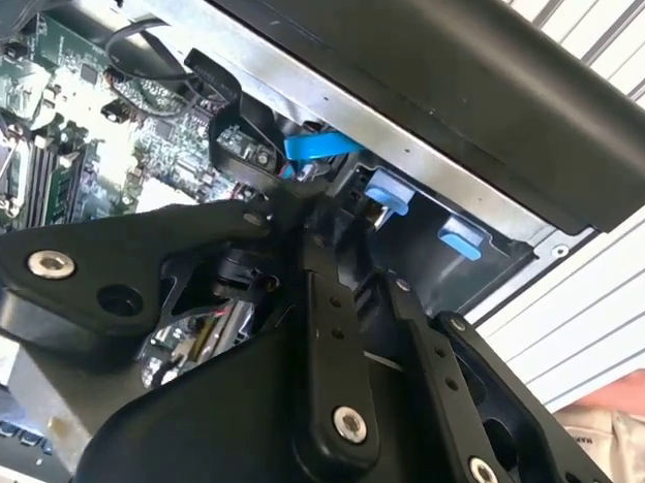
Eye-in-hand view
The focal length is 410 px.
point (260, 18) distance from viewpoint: 10.8 cm
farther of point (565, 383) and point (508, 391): Point (565, 383)
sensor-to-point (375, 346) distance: 11.0 cm
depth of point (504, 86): 10.9 cm
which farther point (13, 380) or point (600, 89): Point (600, 89)
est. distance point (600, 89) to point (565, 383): 38.0 cm
